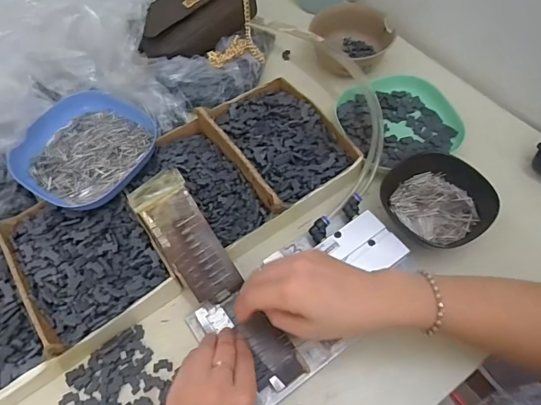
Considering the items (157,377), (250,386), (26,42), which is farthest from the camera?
(26,42)

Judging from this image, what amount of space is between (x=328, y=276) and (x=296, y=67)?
1.259 feet

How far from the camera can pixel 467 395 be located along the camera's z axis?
1017 millimetres

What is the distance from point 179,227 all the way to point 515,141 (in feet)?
1.33

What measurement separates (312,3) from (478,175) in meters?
0.39

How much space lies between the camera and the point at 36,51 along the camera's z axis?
0.50m

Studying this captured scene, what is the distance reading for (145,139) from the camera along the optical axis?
1.573 feet

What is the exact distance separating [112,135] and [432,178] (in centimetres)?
36.7

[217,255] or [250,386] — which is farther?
[217,255]

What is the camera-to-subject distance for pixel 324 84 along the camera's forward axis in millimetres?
597

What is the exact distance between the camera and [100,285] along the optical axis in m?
0.41

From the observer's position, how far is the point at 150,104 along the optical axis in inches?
19.74

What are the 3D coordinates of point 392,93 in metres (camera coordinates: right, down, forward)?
(0.161, -0.145, 0.564)

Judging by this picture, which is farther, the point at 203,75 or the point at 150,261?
the point at 203,75

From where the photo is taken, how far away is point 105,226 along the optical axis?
17.26 inches

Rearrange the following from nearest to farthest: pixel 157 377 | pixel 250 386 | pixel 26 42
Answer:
pixel 250 386 → pixel 157 377 → pixel 26 42

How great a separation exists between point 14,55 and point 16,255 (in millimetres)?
240

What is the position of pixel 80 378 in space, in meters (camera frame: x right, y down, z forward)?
(-0.182, 0.169, 0.404)

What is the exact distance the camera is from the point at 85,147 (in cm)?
47.6

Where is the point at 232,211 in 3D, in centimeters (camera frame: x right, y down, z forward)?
(-4.3, 1.0, 46.6)

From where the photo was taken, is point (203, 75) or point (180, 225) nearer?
point (180, 225)

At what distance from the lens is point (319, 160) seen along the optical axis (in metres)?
0.50

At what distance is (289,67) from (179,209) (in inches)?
12.55
